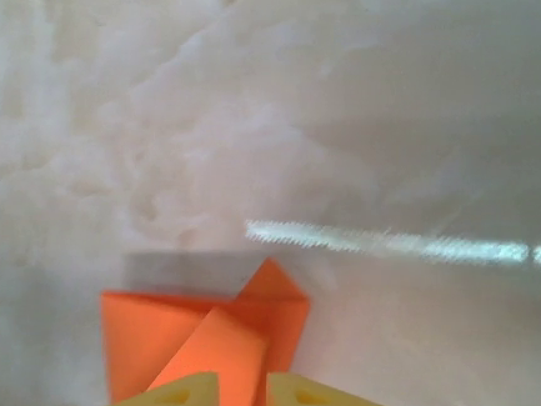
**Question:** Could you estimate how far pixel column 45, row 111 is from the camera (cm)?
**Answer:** 20.5

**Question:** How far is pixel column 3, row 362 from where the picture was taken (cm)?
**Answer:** 22.6

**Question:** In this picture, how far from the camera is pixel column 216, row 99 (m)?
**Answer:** 0.157

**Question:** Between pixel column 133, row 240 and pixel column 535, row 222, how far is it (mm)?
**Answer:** 128

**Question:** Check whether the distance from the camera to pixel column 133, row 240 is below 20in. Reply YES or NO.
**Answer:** YES

